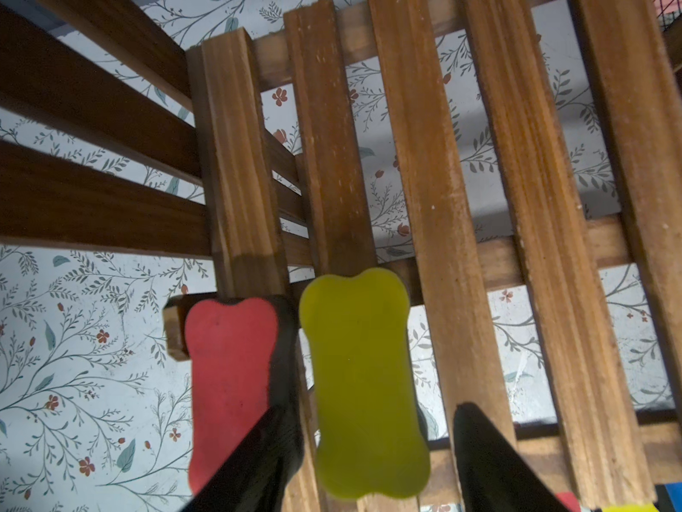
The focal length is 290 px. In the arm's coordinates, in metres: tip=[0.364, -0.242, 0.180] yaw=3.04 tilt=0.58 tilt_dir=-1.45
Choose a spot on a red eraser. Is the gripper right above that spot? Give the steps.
Red eraser: pixel (225, 377)
Going straight down, the gripper lands at: (369, 417)
Gap right in the picture ≈ -0.052 m
Gap up in the picture ≈ 0.010 m
Picture right, in the arm's axes = (cos(yaw), sin(yaw)) = (cos(3.04), sin(3.04)) = (-0.995, 0.101)
Picture up, in the arm's axes = (-sin(yaw), cos(yaw)) = (-0.101, -0.995)
Move = gap right × picture right + gap up × picture up = -0.052 × (-0.995, 0.101) + 0.010 × (-0.101, -0.995) = (0.051, -0.015) m
Goal = tip + move = (0.364, -0.242) + (0.051, -0.015) = (0.415, -0.257) m
Distance to move = √(0.051² + (-0.015)²) = 0.053 m
Lined up (within 0.02 m)? 0.053 ≥ 0.02, so no
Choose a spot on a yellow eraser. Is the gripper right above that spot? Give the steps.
Yellow eraser: pixel (359, 354)
Going straight down, the gripper lands at: (369, 417)
Gap right in the picture ≈ -0.004 m
Gap up in the picture ≈ 0.020 m
Picture right, in the arm's axes = (cos(yaw), sin(yaw)) = (cos(3.04), sin(3.04)) = (-0.995, 0.101)
Picture up, in the arm's axes = (-sin(yaw), cos(yaw)) = (-0.101, -0.995)
Move = gap right × picture right + gap up × picture up = -0.004 × (-0.995, 0.101) + 0.020 × (-0.101, -0.995) = (0.002, -0.020) m
Goal = tip + move = (0.364, -0.242) + (0.002, -0.020) = (0.366, -0.262) m
Distance to move = √(0.002² + (-0.020)²) = 0.02010 m
Lined up (within 0.02 m)? 0.02010 ≥ 0.02, so no
